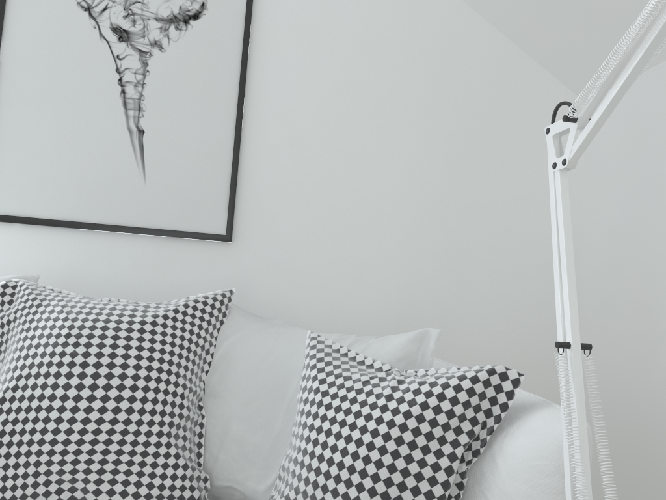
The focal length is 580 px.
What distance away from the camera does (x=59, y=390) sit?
110 centimetres

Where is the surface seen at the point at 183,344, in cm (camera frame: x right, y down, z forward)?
(-32, 20, 124)

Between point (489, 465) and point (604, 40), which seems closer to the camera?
point (489, 465)

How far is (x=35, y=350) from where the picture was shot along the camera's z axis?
45.9 inches

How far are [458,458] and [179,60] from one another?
1401 mm

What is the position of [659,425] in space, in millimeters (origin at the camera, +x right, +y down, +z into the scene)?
(858, 460, 1515)

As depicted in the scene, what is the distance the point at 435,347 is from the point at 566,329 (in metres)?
0.67

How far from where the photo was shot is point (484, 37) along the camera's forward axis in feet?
6.33

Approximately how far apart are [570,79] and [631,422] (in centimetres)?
110

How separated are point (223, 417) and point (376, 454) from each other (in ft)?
1.45

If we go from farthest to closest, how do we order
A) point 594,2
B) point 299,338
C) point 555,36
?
point 555,36 → point 594,2 → point 299,338

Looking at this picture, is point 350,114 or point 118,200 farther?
point 350,114

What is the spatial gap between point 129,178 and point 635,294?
1.50 m

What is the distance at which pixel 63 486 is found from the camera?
106cm

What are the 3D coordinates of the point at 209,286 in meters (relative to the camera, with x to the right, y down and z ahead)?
(-0.37, 0.11, 1.73)

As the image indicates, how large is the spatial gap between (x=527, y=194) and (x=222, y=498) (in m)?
1.33

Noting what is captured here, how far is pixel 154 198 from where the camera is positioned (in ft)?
5.61

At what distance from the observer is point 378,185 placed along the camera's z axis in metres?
1.84

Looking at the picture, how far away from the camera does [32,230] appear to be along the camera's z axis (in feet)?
5.43

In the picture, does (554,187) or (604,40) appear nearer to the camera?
(554,187)

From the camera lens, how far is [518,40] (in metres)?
1.92

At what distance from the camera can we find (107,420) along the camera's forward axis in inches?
42.9

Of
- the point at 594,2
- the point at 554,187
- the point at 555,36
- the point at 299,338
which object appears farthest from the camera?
the point at 555,36
